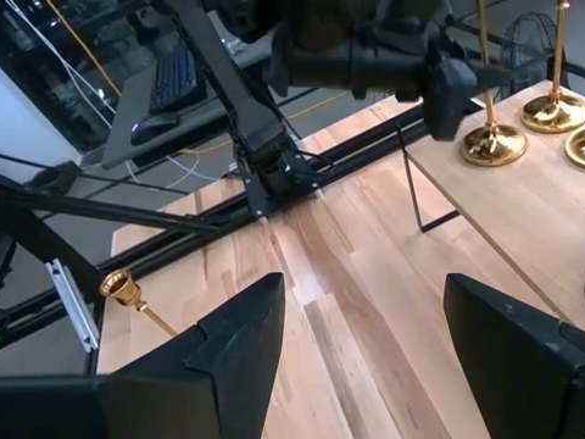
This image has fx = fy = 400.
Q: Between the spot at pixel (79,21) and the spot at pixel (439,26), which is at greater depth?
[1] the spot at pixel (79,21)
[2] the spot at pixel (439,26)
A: 1
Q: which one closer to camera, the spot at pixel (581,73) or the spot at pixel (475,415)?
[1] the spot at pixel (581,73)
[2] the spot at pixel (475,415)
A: 2
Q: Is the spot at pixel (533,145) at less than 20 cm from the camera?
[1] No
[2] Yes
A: 1
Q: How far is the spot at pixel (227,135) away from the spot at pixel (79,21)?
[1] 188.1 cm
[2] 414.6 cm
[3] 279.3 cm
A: 3
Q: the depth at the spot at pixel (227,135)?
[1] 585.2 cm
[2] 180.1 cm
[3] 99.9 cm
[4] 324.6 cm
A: 3
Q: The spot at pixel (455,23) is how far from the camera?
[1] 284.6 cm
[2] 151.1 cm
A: 1
